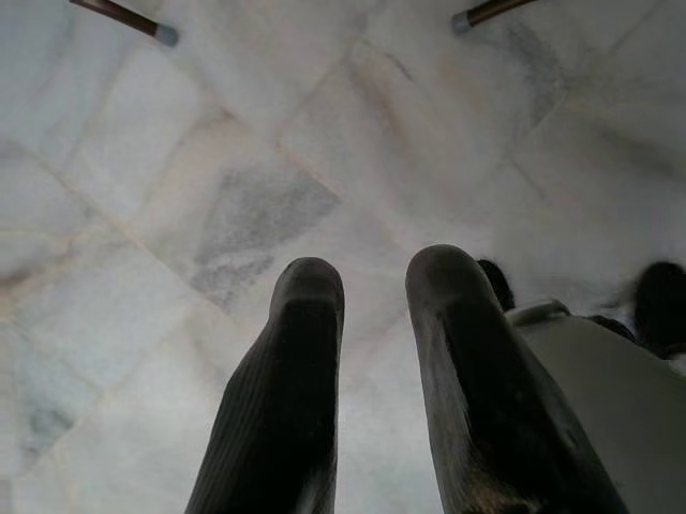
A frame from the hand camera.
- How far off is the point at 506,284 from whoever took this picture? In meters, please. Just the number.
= 0.616
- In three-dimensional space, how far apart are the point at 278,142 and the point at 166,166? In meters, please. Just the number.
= 0.180
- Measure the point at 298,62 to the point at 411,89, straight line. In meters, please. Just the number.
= 0.171
